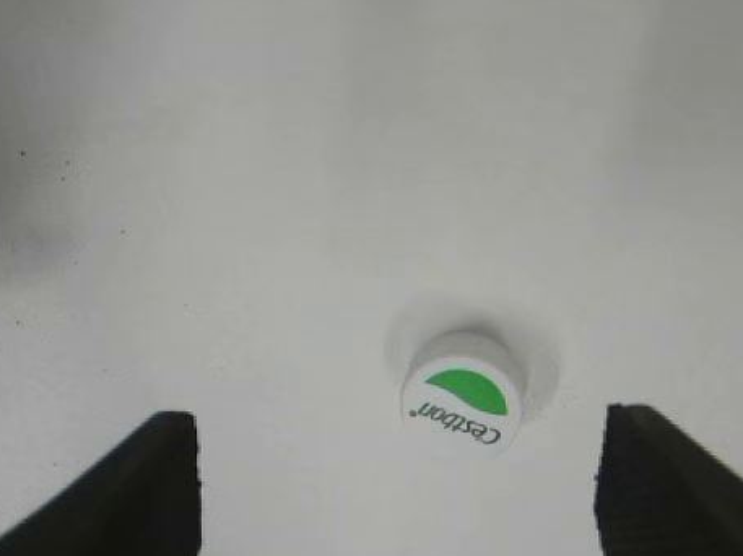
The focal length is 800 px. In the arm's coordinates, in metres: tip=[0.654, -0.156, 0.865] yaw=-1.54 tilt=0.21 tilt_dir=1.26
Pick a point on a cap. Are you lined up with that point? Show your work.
Cap: at (459, 395)
Going straight down, the gripper lands at: (454, 304)
Offset right in the image ~ 0.002 m
Offset up in the image ~ -0.021 m
Image right, in the arm's axes = (cos(yaw), sin(yaw)) = (cos(-1.54), sin(-1.54)) = (0.031, -1.000)
Image up, in the arm's axes = (-sin(yaw), cos(yaw)) = (1.000, 0.031)
Move = offset right * image right + offset up * image up = 0.002 * (0.031, -1.000) + (-0.021) * (1.000, 0.031) = (-0.021, -0.003) m
New position = tip + move = (0.654, -0.156) + (-0.021, -0.003) = (0.633, -0.159) m
Distance to move = sqrt((-0.021)**2 + (-0.003)**2) = 0.021 m
Lined up (within 0.02 m)? 0.021 >= 0.02, so no
